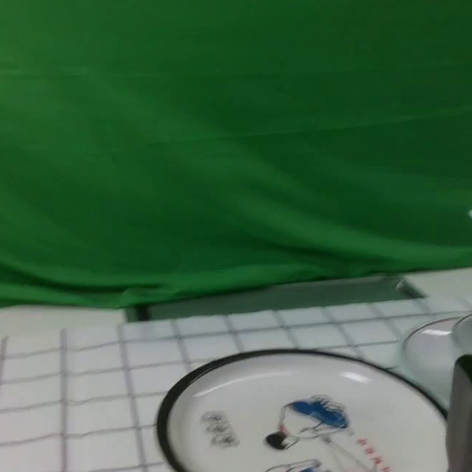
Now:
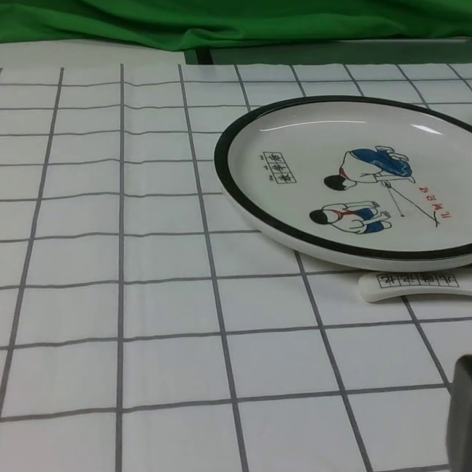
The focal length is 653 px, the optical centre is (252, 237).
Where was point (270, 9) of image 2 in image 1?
[203, 264]
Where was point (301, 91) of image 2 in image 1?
[236, 343]
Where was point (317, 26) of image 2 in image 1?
[247, 276]
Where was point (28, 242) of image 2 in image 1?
out of view
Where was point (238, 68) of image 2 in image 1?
[175, 322]
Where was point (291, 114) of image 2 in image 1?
[227, 373]
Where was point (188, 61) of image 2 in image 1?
[128, 318]
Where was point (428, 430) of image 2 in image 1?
out of view
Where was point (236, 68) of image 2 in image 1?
[174, 323]
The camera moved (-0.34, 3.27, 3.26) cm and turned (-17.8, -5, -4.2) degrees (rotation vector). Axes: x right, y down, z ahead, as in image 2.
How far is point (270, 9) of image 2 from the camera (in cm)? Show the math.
Same point in image 1: (203, 264)
Lens distortion: small
Corrected for the turn = (203, 264) rotated by (17.8, 5, 4.2) degrees = (266, 55)
Parallax in y = 55 − 9 = 46 px
Pixels from centre = 55 − 237 = -182 px
Depth = (focal length × move down − pixels from centre × move ahead) ÷ parallax = (653 × 3.27 − (-182) × 3.26) ÷ 46 = (2135.31 − (-593.32)) ÷ 46 = 2728.63 ÷ 46 = 59.3 cm
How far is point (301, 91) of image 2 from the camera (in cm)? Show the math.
Same point in image 1: (236, 343)
Lens distortion: small
Corrected for the turn = (236, 343) rotated by (17.8, 5, 4.2) degrees = (293, 139)
Parallax in y = 139 − 91 = 48 px
Pixels from centre = 139 − 237 = -98 px
Depth = (focal length × move down − pixels from centre × move ahead) ÷ parallax = (653 × 3.27 − (-98) × 3.26) ÷ 48 = (2135.31 − (-319.48)) ÷ 48 = 2454.79 ÷ 48 = 51.1 cm
